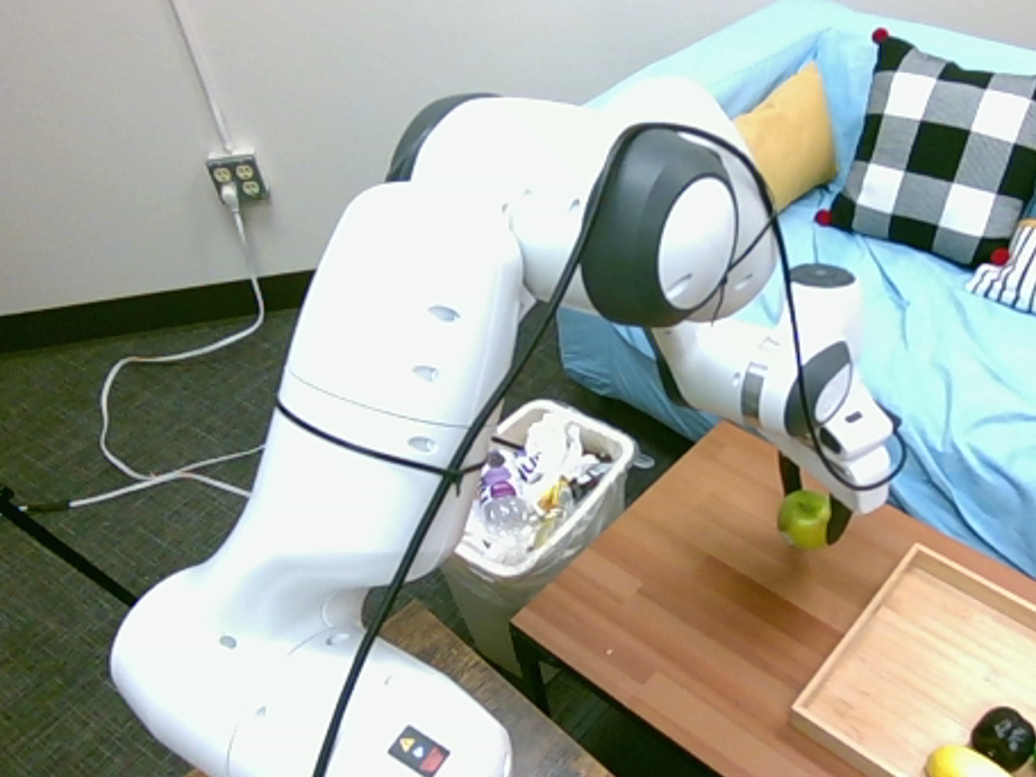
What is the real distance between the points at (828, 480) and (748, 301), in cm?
38.2
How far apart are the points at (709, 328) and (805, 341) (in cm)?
9.6
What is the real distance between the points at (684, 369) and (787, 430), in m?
0.115
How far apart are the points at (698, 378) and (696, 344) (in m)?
0.033
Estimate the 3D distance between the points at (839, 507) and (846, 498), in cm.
4.4
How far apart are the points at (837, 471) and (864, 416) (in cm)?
7.0
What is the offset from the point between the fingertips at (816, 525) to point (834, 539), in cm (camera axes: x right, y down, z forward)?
1.5, 1.4, -3.7
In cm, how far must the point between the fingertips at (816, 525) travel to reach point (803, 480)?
5.9
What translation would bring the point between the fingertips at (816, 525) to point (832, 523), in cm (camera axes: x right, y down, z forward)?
0.7, -0.6, -6.2
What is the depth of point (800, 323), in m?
0.849
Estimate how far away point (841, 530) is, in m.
1.062
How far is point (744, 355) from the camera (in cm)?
85.1
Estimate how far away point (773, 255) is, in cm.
64.1
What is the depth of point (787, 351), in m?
0.837
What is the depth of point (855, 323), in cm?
89.1
